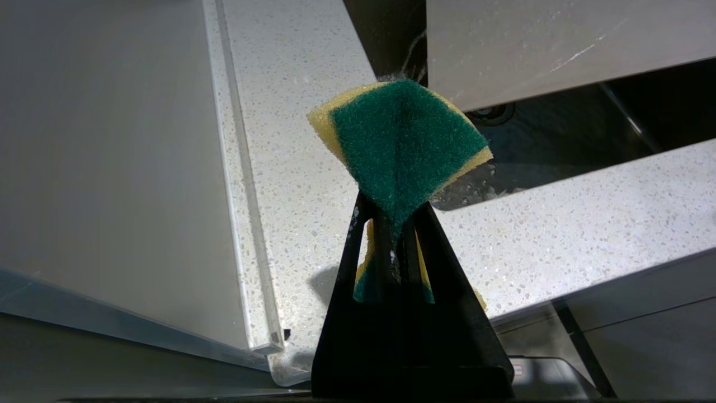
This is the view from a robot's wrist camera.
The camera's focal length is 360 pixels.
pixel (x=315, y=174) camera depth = 35.4 cm
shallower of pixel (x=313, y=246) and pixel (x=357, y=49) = pixel (x=313, y=246)
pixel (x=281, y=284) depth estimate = 30.7 cm
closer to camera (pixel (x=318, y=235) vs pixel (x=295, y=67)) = pixel (x=318, y=235)
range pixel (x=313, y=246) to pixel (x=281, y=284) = 4.2 cm
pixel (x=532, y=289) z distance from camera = 29.3 cm
